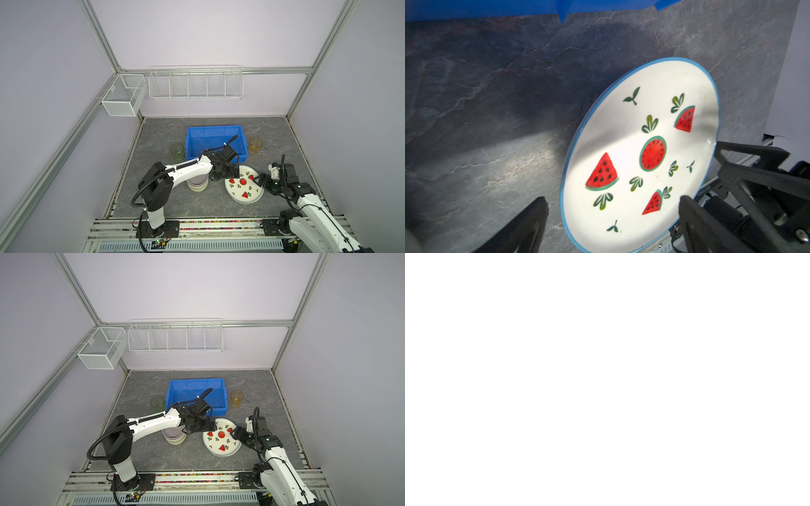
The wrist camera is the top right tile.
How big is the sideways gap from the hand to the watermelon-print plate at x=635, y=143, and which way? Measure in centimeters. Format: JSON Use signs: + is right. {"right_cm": 3}
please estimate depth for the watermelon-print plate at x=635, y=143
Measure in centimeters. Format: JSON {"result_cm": 16}
